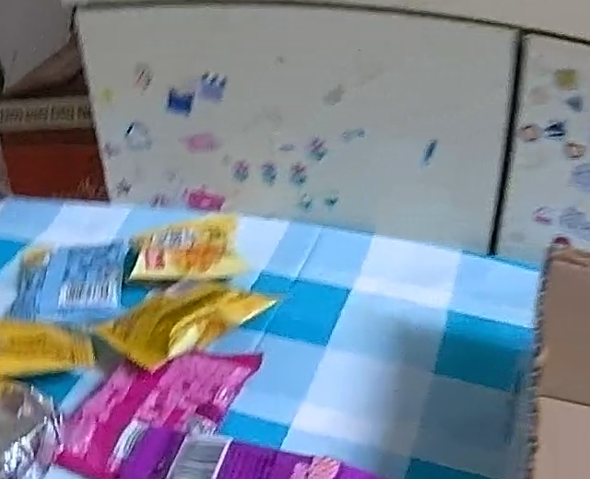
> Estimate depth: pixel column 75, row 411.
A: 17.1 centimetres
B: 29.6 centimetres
B
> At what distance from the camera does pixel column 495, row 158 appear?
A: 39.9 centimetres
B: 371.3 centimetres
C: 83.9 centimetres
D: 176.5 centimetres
A
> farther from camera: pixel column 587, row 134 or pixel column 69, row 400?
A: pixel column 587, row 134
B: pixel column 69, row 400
A
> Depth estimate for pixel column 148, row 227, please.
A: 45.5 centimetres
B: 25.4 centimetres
A
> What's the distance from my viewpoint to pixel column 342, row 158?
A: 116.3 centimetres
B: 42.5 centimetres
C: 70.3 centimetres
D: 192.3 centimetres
B
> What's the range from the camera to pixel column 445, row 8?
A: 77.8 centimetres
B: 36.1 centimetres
B
